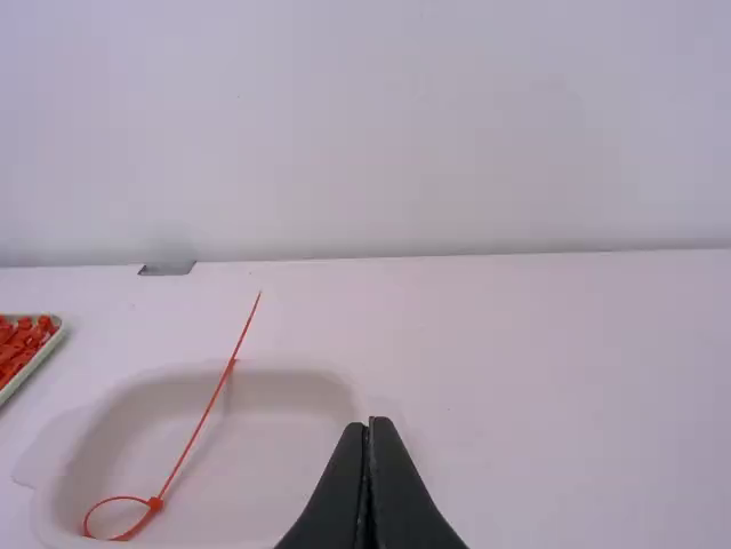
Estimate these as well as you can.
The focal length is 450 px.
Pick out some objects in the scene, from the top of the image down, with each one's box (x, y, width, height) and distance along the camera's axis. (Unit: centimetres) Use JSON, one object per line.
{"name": "red zip tie", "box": [82, 292, 180, 249], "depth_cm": 28.6}
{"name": "white plastic tray", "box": [0, 313, 66, 92], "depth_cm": 43.0}
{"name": "white plastic tray", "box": [14, 358, 342, 191], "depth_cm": 32.3}

